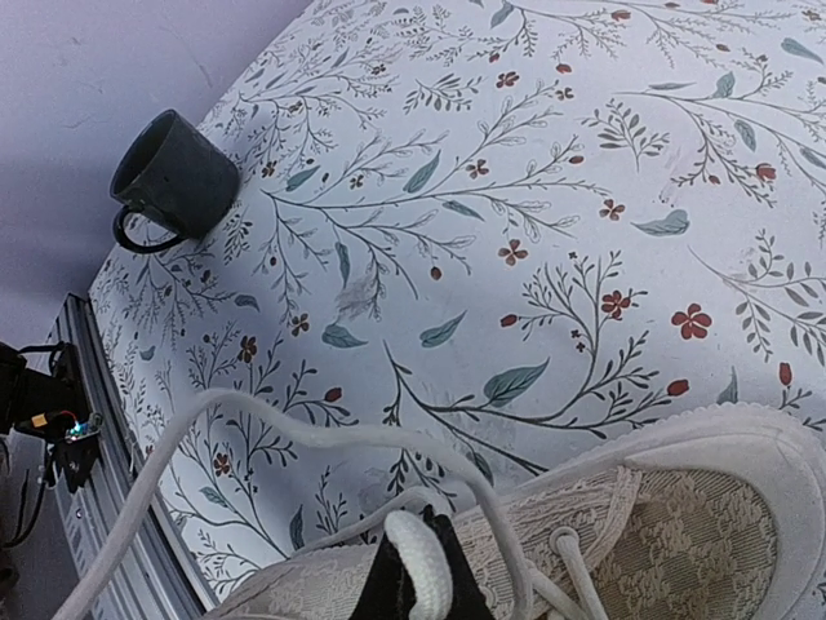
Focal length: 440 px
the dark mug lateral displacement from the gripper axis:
left by 19.1 centimetres
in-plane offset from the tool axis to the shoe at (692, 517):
right by 8.2 centimetres; down by 1.5 centimetres
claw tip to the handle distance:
32.9 centimetres
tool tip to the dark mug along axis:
25.5 centimetres
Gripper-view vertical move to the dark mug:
up
